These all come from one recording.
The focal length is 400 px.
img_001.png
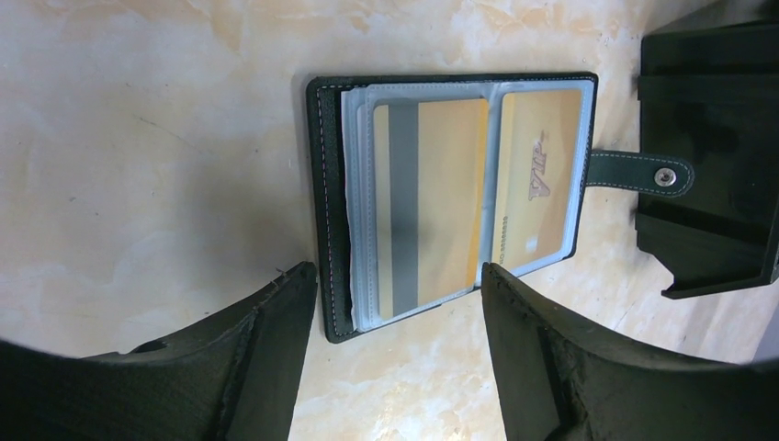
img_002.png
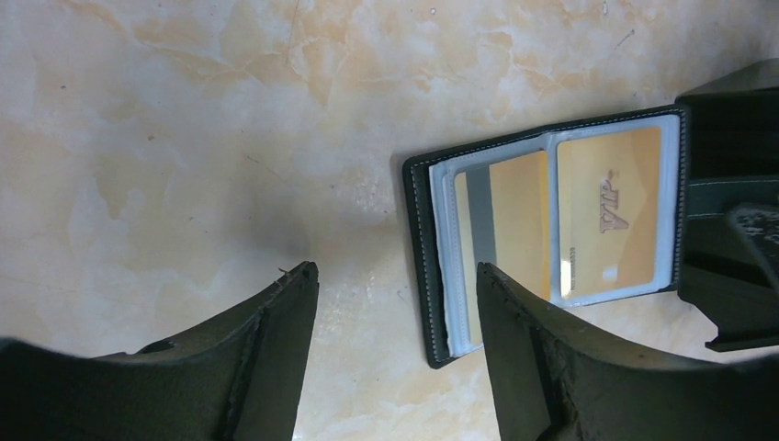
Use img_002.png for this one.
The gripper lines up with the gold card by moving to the right.
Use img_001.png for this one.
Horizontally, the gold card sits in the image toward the right.
